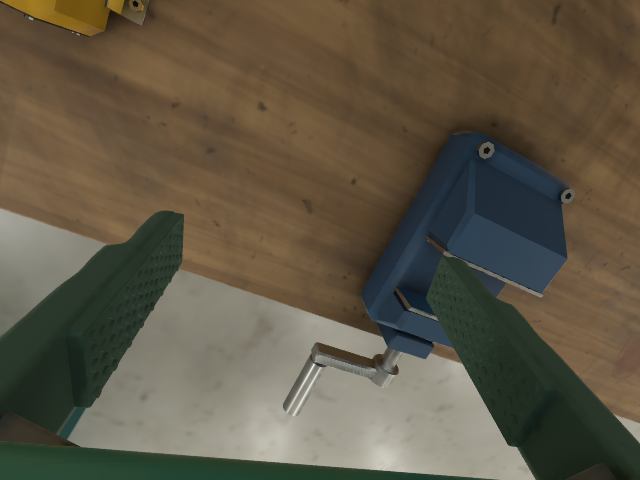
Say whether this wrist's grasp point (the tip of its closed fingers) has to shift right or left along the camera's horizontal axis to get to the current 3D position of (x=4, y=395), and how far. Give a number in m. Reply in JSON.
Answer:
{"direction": "left", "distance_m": 0.048}

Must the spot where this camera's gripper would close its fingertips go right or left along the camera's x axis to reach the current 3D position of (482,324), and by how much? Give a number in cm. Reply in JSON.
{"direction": "right", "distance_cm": 5.5}

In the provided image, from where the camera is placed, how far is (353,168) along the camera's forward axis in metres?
0.338

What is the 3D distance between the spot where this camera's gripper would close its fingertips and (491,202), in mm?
201

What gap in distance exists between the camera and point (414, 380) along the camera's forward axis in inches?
63.70

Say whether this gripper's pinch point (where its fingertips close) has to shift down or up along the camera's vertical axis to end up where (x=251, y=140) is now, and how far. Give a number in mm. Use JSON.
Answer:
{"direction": "up", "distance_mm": 97}

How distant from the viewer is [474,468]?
191.6 cm

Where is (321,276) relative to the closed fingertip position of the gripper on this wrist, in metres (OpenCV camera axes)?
(0.004, 0.031, 0.231)

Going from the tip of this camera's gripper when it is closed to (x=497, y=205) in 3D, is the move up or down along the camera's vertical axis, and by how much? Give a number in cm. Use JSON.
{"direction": "up", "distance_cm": 3.6}

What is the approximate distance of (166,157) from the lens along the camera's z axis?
313mm

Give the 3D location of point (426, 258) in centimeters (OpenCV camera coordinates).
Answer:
(9.9, 1.7, 32.8)

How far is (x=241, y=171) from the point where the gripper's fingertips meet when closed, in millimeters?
206

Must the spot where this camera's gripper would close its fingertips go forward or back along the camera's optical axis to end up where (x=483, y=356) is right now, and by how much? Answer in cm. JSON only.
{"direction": "back", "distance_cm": 3.5}

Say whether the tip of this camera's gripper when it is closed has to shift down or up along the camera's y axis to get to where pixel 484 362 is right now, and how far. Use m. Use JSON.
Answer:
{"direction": "down", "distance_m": 0.030}

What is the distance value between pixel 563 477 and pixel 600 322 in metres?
0.487

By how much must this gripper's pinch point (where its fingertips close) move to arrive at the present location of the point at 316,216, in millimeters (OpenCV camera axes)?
(-1, -31, 205)

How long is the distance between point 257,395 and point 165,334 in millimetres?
480

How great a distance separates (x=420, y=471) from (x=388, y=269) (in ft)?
6.528

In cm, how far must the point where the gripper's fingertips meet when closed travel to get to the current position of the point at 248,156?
20.4

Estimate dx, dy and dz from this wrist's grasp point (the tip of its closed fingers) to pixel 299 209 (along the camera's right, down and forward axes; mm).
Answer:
(-18, -38, 200)
